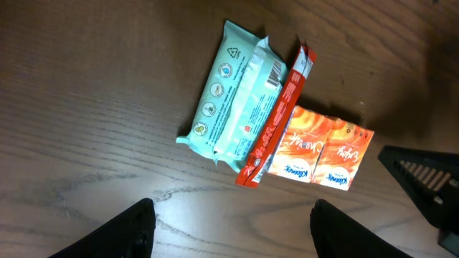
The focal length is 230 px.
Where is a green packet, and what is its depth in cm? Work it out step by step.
Location: (265, 74)
Edges: (228, 163), (274, 53)
Size in pixels = √((274 - 228)² + (163 - 53)²) = 119 px
Real size ≈ 11.7 cm
Distance = focal length × real size / size in pixels = 230 × 11.7 / 119 = 22.6 cm
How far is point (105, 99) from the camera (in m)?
0.211
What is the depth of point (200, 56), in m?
0.220
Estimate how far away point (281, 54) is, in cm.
23.7
